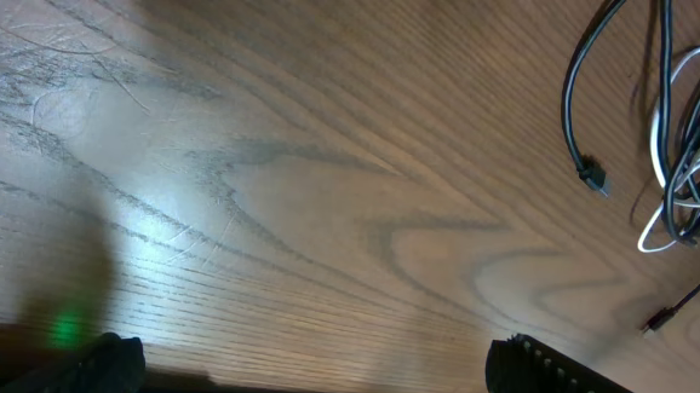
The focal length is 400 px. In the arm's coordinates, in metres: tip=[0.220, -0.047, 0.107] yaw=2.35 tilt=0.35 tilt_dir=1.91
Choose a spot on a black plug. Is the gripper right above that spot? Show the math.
Black plug: pixel (594, 177)
Spot straight below the gripper: (239, 154)
Error right in the picture ≈ 0.239 m
Error up in the picture ≈ -0.047 m
Picture right, in the arm's axes = (cos(yaw), sin(yaw)) = (cos(2.35), sin(2.35)) = (-0.703, 0.711)
Picture up, in the arm's axes = (-sin(yaw), cos(yaw)) = (-0.711, -0.703)
Move = error right · picture right + error up · picture up = 0.239 · (-0.703, 0.711) + (-0.047) · (-0.711, -0.703) = (-0.135, 0.203) m
Goal = tip + move = (0.220, -0.047) + (-0.135, 0.203) = (0.085, 0.156) m
Distance to move = √((-0.135)² + 0.203²) = 0.244 m
Lined up (within 0.02 m)? 0.244 ≥ 0.02, so no
